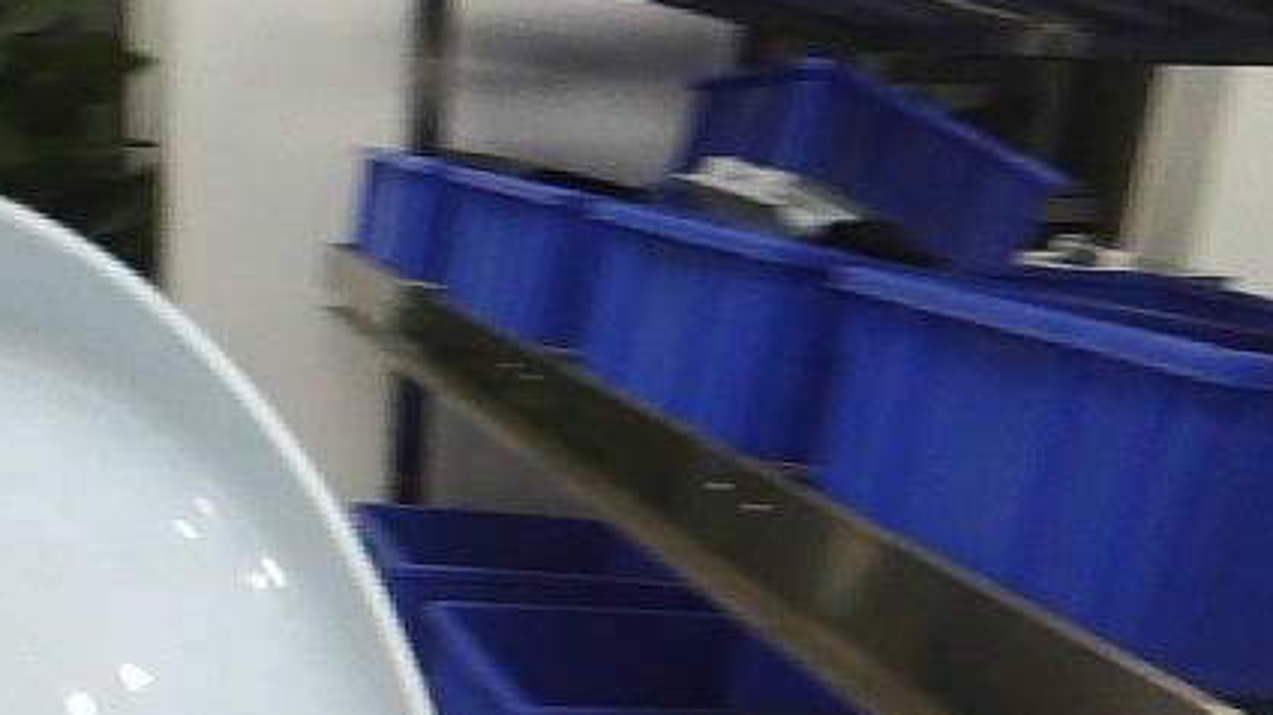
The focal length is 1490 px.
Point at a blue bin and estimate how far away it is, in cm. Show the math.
Location: (1208, 503)
Edge pixels: (1104, 636), (1165, 338)
Size in the image = √((1165 − 1104)² + (636 − 338)²) = 304 px
Physical size ≈ 15.2 cm
Depth = focal length × physical size ÷ size in the image = 1490 × 15.2 ÷ 304 = 74.5 cm
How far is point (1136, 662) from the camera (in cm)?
73.3
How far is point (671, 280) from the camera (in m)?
1.226
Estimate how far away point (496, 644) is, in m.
1.894
